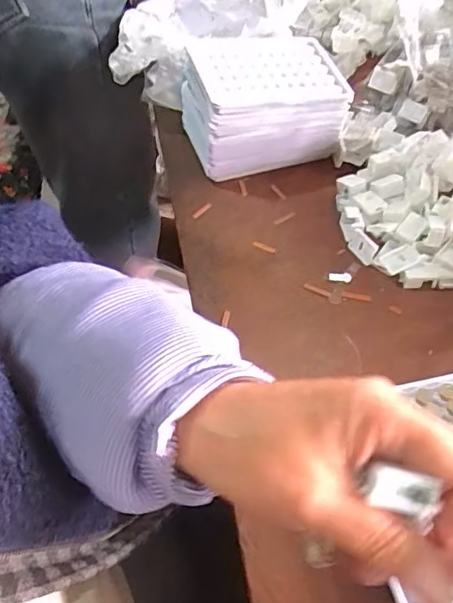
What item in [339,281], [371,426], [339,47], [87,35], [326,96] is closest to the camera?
[371,426]

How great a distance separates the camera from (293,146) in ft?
1.683

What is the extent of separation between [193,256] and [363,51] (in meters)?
0.380

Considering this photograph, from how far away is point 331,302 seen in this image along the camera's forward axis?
42.2 cm

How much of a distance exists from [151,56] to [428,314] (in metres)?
0.350

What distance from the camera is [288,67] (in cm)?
49.5

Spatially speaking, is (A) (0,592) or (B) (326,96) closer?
(A) (0,592)

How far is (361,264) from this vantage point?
0.448 metres

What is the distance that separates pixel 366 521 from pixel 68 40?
75.7 cm

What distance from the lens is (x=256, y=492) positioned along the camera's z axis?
8.18 inches

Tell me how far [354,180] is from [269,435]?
0.344m

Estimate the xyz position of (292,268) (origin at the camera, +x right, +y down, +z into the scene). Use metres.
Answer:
(0.054, -0.027, 0.445)

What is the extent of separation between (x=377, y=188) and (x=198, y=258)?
0.171 m

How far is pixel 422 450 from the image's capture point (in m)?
0.200

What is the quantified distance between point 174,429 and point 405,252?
0.282 meters

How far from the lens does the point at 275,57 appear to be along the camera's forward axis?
0.503 metres

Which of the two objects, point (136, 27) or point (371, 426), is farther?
point (136, 27)

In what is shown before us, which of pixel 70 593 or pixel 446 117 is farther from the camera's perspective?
pixel 446 117

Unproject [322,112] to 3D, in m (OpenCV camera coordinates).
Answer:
(0.086, -0.167, 0.491)

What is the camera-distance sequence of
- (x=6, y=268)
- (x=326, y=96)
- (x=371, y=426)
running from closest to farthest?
(x=371, y=426), (x=6, y=268), (x=326, y=96)

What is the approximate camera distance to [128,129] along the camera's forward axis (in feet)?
2.742

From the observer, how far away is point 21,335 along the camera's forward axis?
0.281 meters

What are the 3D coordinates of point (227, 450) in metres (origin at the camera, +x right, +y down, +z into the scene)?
(0.001, 0.060, 0.213)
